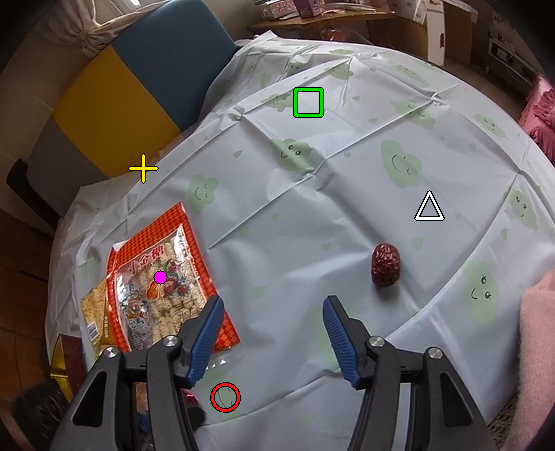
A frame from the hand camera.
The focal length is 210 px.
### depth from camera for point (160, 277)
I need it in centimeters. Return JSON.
{"estimate_cm": 19.8}

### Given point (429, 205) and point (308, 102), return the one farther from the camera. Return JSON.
{"estimate": "point (308, 102)"}

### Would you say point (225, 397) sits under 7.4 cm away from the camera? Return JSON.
{"estimate": false}

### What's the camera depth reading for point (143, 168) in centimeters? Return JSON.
{"estimate_cm": 70.0}

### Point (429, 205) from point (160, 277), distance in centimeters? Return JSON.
{"estimate_cm": 26.4}

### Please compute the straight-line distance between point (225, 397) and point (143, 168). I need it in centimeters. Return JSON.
{"estimate_cm": 84.6}

